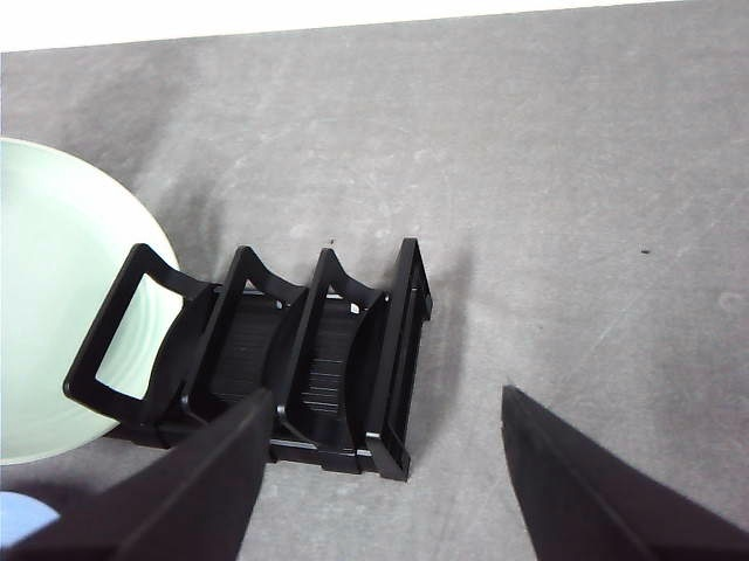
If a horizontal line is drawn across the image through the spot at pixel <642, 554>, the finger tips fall above it.
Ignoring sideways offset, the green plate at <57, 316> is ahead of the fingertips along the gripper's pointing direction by 22.7 centimeters.
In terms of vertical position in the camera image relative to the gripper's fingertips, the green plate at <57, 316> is further up.
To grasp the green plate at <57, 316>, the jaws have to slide left.
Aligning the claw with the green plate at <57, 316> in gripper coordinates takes 22.4 centimeters left and 8.4 centimeters down.
